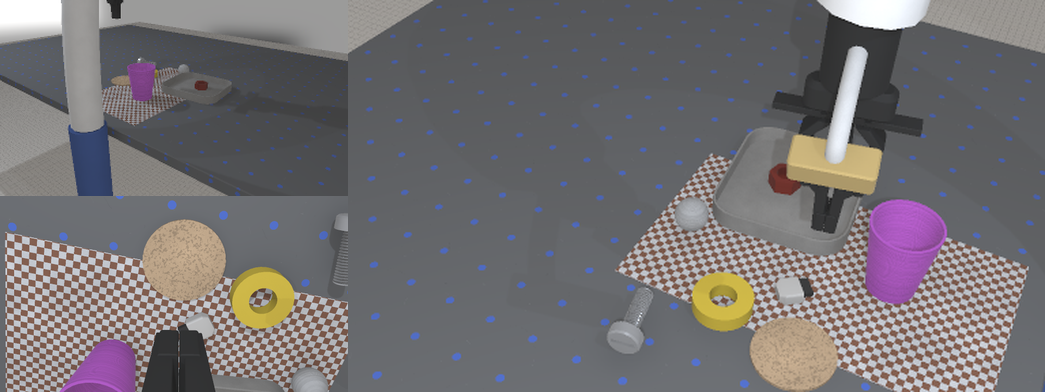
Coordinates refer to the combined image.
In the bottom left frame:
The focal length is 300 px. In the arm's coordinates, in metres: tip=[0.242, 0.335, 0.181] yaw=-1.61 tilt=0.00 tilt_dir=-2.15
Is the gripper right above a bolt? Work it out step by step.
Bolt: pixel (343, 253)
Spot straight below the gripper: (179, 247)
Offset right in the picture ≈ 0.174 m
Offset up in the picture ≈ -0.002 m
Picture right, in the arm's axes = (cos(yaw), sin(yaw)) = (cos(-1.61), sin(-1.61)) = (-0.039, -0.999)
Picture up, in the arm's axes = (-sin(yaw), cos(yaw)) = (0.999, -0.039)
Move = offset right × picture right + offset up × picture up = 0.174 × (-0.039, -0.999) + (-0.002) × (0.999, -0.039) = (-0.009, -0.174) m
Goal = tip + move = (0.242, 0.335) + (-0.009, -0.174) = (0.233, 0.161) m
Length of the move = √((-0.009)² + (-0.174)²) = 0.174 m
Lined up (within 0.02 m)? 0.174 ≥ 0.02, so no
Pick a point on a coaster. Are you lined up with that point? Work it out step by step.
Coaster: pixel (183, 260)
Spot straight below the gripper: (179, 247)
Offset right in the picture ≈ 0.005 m
Offset up in the picture ≈ -0.014 m
Picture right, in the arm's axes = (cos(yaw), sin(yaw)) = (cos(-1.61), sin(-1.61)) = (-0.039, -0.999)
Picture up, in the arm's axes = (-sin(yaw), cos(yaw)) = (0.999, -0.039)
Move = offset right × picture right + offset up × picture up = 0.005 × (-0.039, -0.999) + (-0.014) × (0.999, -0.039) = (-0.014, -0.004) m
Goal = tip + move = (0.242, 0.335) + (-0.014, -0.004) = (0.228, 0.331) m
Length of the move = √((-0.014)² + (-0.004)²) = 0.015 m
Lined up (within 0.02 m)? 0.015 < 0.02, so yes
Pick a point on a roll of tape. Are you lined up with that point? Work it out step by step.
Roll of tape: pixel (268, 311)
Spot straight below the gripper: (179, 247)
Offset right in the picture ≈ 0.104 m
Offset up in the picture ≈ -0.072 m
Picture right, in the arm's axes = (cos(yaw), sin(yaw)) = (cos(-1.61), sin(-1.61)) = (-0.039, -0.999)
Picture up, in the arm's axes = (-sin(yaw), cos(yaw)) = (0.999, -0.039)
Move = offset right × picture right + offset up × picture up = 0.104 × (-0.039, -0.999) + (-0.072) × (0.999, -0.039) = (-0.076, -0.101) m
Goal = tip + move = (0.242, 0.335) + (-0.076, -0.101) = (0.166, 0.234) m
Length of the move = √((-0.076)² + (-0.101)²) = 0.126 m
Lined up (within 0.02 m)? 0.126 ≥ 0.02, so no
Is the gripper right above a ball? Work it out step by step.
Ball: pixel (309, 381)
Spot straight below the gripper: (179, 247)
Offset right in the picture ≈ 0.158 m
Offset up in the picture ≈ -0.156 m
Picture right, in the arm's axes = (cos(yaw), sin(yaw)) = (cos(-1.61), sin(-1.61)) = (-0.039, -0.999)
Picture up, in the arm's axes = (-sin(yaw), cos(yaw)) = (0.999, -0.039)
Move = offset right × picture right + offset up × picture up = 0.158 × (-0.039, -0.999) + (-0.156) × (0.999, -0.039) = (-0.162, -0.152) m
Goal = tip + move = (0.242, 0.335) + (-0.162, -0.152) = (0.080, 0.183) m
Length of the move = √((-0.162)² + (-0.152)²) = 0.222 m
Lined up (within 0.02 m)? 0.222 ≥ 0.02, so no
